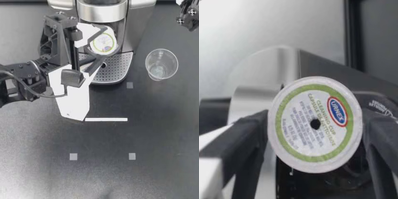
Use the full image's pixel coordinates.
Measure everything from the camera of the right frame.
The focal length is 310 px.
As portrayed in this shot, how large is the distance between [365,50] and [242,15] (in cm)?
25.9

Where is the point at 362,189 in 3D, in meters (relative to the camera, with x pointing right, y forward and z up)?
(0.045, 0.213, -0.064)

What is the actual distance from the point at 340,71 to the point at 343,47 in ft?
1.043

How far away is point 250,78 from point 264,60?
0.087ft

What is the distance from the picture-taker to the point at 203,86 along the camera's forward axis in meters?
0.523

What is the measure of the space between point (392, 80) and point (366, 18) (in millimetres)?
166

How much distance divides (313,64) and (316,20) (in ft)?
1.179

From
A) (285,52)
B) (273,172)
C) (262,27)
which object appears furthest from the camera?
(262,27)

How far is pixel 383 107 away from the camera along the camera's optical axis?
22.4 centimetres

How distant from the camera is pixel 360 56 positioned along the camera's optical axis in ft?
2.115

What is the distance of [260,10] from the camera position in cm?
62.3

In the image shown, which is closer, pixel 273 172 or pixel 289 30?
pixel 273 172

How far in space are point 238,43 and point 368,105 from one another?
39.6 centimetres

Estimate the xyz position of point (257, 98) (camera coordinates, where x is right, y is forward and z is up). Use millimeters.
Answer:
(-27, 207, 1)

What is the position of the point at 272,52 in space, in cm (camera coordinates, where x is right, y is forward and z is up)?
(-2.8, 33.5, 5.1)

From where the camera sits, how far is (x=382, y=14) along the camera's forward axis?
0.600 m

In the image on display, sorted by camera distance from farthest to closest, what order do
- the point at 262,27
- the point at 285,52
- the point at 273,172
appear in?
the point at 262,27 > the point at 285,52 > the point at 273,172

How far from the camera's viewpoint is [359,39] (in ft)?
2.143

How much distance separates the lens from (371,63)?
612 mm

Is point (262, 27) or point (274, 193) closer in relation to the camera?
point (274, 193)

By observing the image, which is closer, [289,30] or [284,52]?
[284,52]

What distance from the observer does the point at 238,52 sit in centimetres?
56.6

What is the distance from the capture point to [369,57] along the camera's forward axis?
2.026 feet
